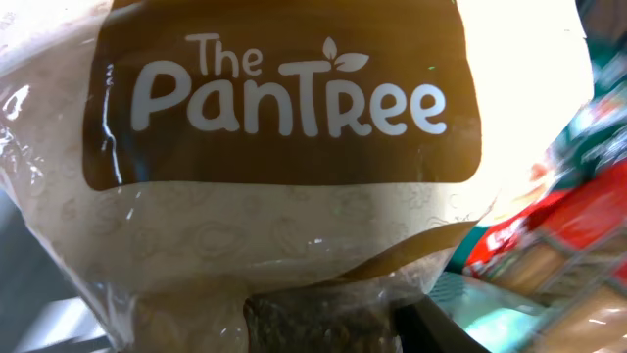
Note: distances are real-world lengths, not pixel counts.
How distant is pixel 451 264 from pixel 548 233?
61 mm

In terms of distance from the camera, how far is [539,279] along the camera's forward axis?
0.629ft

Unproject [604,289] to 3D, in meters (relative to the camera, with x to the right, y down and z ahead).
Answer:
(0.160, 0.063, 0.175)

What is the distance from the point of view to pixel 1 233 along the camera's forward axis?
4.92 inches

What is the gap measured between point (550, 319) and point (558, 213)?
0.063 meters

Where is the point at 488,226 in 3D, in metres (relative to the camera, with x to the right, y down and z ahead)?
(0.112, 0.033, 0.206)

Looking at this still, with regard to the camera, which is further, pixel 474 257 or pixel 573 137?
pixel 474 257

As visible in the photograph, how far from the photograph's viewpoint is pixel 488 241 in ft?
0.681

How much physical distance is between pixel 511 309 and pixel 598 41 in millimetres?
171

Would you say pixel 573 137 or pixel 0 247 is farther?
pixel 573 137

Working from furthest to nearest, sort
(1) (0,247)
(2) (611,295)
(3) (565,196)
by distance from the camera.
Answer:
(3) (565,196), (2) (611,295), (1) (0,247)

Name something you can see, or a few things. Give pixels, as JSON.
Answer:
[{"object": "PanTree bag", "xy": [293, 196]}]

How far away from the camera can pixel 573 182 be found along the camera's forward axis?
0.628 feet

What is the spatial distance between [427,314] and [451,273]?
0.530 ft

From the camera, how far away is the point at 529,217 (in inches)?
7.89

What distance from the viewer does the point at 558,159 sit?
190 millimetres

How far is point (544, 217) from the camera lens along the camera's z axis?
0.198 metres

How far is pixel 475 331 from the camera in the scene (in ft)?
0.605
